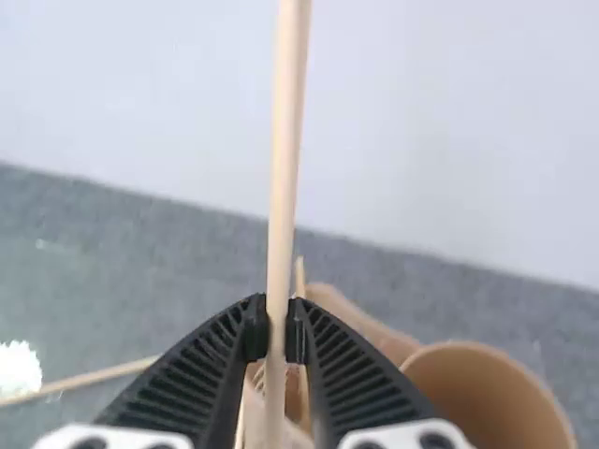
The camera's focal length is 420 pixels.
The distance separating the surface at x=43, y=135 and the surface at x=80, y=140 is roughly 4.8 cm.
The surface at x=501, y=117 is at a depth of 38.1 cm.
The surface at x=183, y=388 is at a depth of 8.7 cm.
Along the camera's viewing axis, the surface at x=552, y=419 is 18.4 cm out.
From where the picture was taken, the surface at x=43, y=135 is about 50.6 cm away.
Of the surface at x=353, y=75 and the surface at x=80, y=140, the shallower in depth is the surface at x=353, y=75.
The distance between the lens and the surface at x=335, y=201 is 48.4 cm.
The distance of the surface at x=501, y=117 from the surface at x=335, y=201 is about 18.9 cm.
